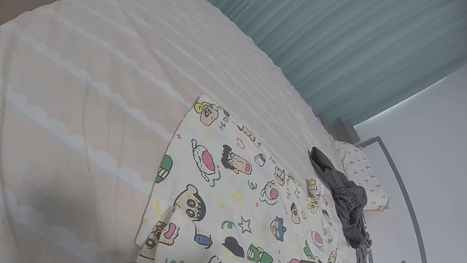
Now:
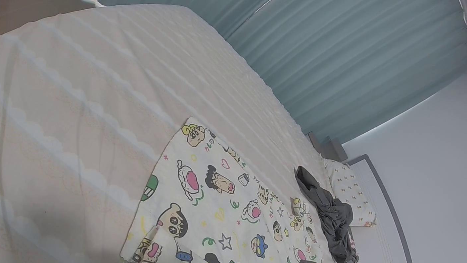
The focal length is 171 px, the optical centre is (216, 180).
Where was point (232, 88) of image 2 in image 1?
[242, 67]
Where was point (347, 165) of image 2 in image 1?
[359, 147]
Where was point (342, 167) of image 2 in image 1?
[354, 150]
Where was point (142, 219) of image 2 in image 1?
[157, 202]
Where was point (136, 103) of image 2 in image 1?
[144, 81]
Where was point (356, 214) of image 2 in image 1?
[369, 197]
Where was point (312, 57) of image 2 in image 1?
[321, 35]
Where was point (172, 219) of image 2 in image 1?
[189, 202]
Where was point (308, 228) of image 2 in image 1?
[324, 211]
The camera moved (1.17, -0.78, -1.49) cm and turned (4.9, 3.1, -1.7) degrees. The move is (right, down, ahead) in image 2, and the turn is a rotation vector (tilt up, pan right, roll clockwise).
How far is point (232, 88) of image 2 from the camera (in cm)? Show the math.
Match in image 1: (242, 67)
Lens distortion: too large to triangulate
Estimated depth ~ 55.6 cm
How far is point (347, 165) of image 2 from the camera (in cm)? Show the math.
Match in image 1: (359, 147)
Lens distortion: too large to triangulate
Estimated depth ~ 150.4 cm
